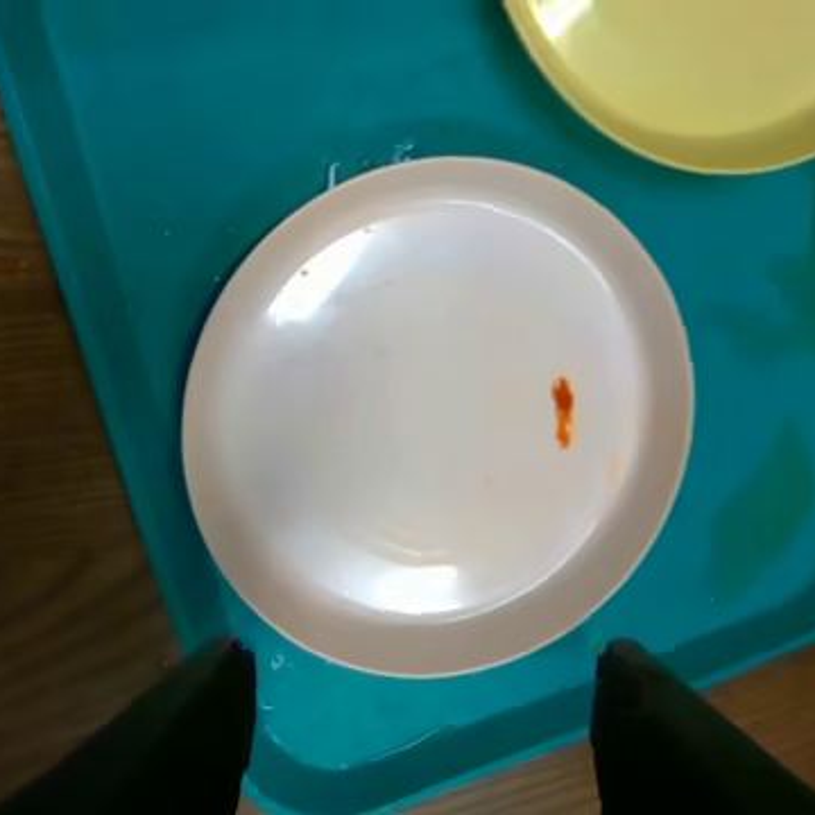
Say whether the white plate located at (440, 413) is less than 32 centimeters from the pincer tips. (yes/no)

yes

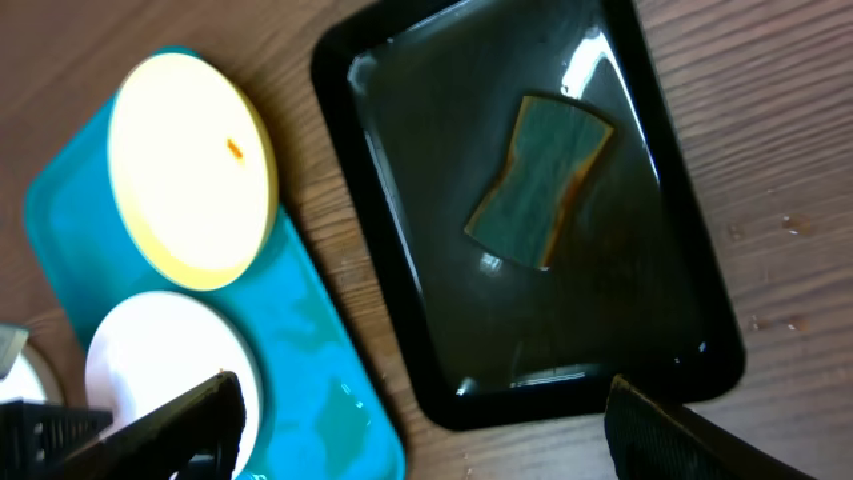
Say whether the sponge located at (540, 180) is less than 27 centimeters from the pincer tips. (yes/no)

yes

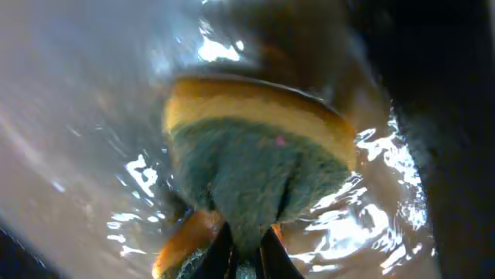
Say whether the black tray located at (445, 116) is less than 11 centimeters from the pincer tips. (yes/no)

yes

